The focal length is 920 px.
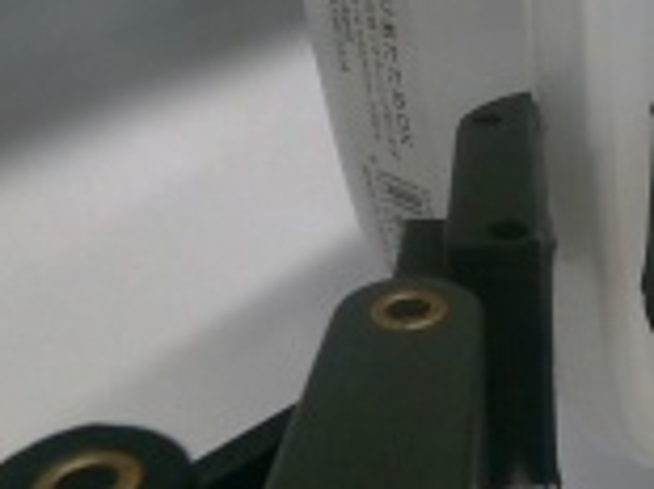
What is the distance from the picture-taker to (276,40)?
23.9 cm

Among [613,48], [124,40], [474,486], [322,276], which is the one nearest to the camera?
[474,486]

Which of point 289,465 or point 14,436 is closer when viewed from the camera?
point 289,465

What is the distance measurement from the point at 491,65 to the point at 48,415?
10.5 cm

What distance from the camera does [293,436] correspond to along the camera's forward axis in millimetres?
64

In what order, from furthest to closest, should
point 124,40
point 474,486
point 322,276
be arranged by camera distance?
point 124,40
point 322,276
point 474,486

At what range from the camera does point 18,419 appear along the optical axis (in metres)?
0.18

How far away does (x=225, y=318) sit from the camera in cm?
19.7

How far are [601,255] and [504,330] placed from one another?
0.04 metres

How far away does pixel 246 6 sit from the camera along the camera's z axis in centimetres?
24.3

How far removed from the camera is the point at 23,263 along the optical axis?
196 mm

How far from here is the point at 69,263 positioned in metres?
0.20

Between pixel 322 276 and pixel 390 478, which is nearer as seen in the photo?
pixel 390 478

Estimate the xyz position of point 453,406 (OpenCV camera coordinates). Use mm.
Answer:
(9, 11, 64)

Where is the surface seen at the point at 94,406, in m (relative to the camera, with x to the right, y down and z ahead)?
(-0.041, 0.030, 0.183)

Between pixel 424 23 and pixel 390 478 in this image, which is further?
pixel 424 23

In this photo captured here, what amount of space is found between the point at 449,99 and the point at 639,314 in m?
0.05

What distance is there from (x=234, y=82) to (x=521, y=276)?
15.9cm

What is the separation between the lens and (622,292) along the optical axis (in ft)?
0.39

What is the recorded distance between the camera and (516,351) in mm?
83

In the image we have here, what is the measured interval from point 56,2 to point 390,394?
190mm

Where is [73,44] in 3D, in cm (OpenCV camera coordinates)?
(-5.6, -4.6, 22.6)

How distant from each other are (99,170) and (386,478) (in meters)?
0.16
